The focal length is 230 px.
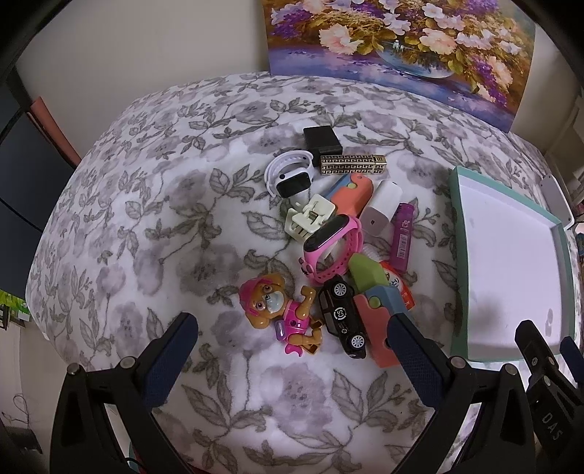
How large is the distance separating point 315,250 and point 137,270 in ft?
0.691

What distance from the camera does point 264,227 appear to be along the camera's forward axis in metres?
0.229

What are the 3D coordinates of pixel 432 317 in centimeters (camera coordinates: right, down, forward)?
(13.5, 6.4, 17.6)

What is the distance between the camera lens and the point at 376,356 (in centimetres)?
16.0

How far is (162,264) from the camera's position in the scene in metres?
0.222

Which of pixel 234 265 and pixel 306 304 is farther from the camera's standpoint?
pixel 234 265

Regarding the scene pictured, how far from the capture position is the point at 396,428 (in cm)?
13.8

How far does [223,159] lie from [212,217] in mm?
92

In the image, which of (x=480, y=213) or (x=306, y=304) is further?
(x=480, y=213)

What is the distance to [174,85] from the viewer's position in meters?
0.439

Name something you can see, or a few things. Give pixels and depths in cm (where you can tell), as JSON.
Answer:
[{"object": "cream hair clip", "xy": [310, 218], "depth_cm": 18.5}, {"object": "black toy car", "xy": [343, 317], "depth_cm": 16.1}, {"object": "patterned gold case", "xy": [352, 165], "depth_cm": 23.3}, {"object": "teal-rimmed tray", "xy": [511, 261]}, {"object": "pink watch", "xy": [332, 248]}, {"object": "flowered bed cover", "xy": [146, 218], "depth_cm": 25.1}]

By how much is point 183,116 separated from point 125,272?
31.4cm

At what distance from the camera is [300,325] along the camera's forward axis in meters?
0.168

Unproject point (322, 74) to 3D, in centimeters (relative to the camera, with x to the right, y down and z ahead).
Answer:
(6.4, -36.4, 35.5)

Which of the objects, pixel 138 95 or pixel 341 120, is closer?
pixel 341 120

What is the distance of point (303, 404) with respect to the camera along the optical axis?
159 millimetres

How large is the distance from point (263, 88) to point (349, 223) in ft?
1.186

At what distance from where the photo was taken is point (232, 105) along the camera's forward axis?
1.107ft
